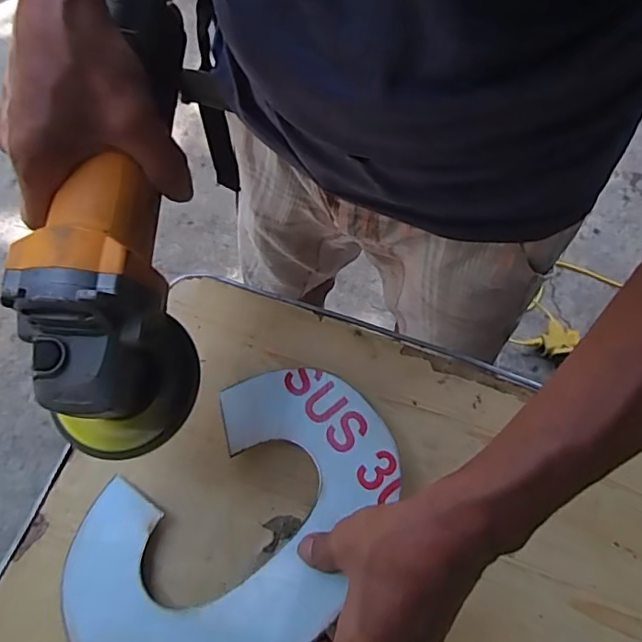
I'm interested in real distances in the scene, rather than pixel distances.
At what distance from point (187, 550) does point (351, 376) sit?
0.576 feet

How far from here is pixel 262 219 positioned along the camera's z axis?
1.817 ft

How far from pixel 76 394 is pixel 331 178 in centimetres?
22.1

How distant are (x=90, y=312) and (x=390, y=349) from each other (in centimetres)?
24.7

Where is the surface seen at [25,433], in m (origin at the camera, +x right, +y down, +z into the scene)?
(-0.634, 0.240, 1.170)

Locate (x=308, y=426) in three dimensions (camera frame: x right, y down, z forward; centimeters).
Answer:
(-0.9, 7.8, 40.0)

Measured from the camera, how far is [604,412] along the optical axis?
0.788 ft

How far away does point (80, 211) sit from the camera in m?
0.28

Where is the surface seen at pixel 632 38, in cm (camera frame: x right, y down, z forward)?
(14.6, -13.3, 24.0)

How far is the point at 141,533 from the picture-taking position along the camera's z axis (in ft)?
1.27

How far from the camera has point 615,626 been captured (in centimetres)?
36.9

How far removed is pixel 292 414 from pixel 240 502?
0.07 m

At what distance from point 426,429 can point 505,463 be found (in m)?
0.16

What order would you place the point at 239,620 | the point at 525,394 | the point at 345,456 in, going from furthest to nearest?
the point at 525,394 > the point at 345,456 > the point at 239,620

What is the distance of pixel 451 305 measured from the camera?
49.0cm

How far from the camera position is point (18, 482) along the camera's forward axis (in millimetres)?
1135

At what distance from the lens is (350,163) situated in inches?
13.90

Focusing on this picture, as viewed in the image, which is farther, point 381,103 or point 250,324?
point 250,324

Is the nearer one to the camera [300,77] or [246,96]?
[300,77]

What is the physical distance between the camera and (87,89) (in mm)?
261

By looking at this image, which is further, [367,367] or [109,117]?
[367,367]

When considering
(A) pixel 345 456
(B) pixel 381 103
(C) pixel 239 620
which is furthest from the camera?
(A) pixel 345 456

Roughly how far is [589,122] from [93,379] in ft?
0.98
